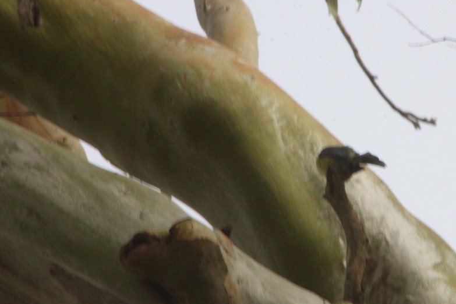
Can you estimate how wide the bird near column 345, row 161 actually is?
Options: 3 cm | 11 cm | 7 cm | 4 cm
4 cm

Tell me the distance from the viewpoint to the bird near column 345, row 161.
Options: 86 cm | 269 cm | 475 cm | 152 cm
152 cm

